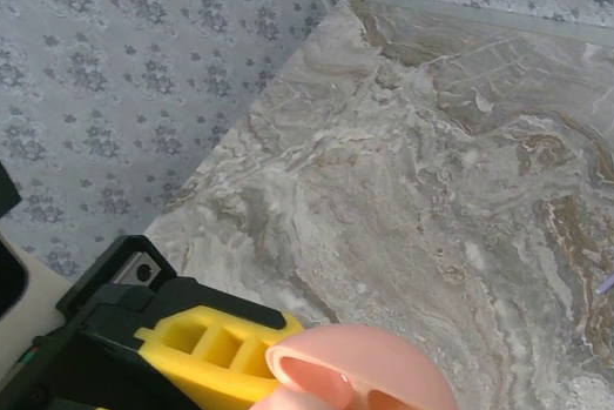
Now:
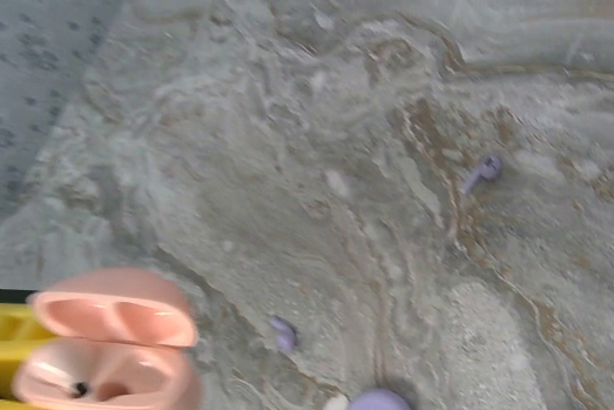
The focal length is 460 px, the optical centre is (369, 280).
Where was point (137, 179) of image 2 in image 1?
[285, 208]
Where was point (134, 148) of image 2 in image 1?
[286, 180]
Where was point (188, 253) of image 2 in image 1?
[322, 285]
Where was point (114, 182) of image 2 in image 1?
[263, 206]
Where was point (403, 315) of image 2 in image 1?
[521, 392]
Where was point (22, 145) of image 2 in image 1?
[184, 154]
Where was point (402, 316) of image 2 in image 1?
[519, 393]
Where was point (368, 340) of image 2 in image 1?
[483, 406]
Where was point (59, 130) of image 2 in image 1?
[219, 149]
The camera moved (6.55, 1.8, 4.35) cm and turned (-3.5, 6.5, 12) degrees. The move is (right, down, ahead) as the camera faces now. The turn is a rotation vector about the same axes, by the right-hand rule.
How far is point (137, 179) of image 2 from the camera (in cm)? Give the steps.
Match in image 1: (285, 208)
Lens distortion: small
With the camera's turn undone = (285, 208) rotated by (3.5, -6.5, -12) degrees = (212, 202)
Shift in x = 212 − 137 = 75 px
Pixels from centre = 212 − 369 = -157 px
Depth = (focal length × move right − pixels from centre × move ahead) ÷ shift = (460 × 6.55 − (-157) × 4.35) ÷ 75 = (3013 − (-682.95)) ÷ 75 = 3695.95 ÷ 75 = 49.3 cm
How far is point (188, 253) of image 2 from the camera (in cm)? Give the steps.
Match in image 1: (322, 285)
Lens distortion: small
With the camera's turn undone = (322, 285) rotated by (3.5, -6.5, -12) degrees = (268, 272)
Shift in x = 268 − 188 = 80 px
Pixels from centre = 268 − 369 = -101 px
Depth = (focal length × move right − pixels from centre × move ahead) ÷ shift = (460 × 6.55 − (-101) × 4.35) ÷ 80 = (3013 − (-439.35)) ÷ 80 = 3452.35 ÷ 80 = 43.2 cm
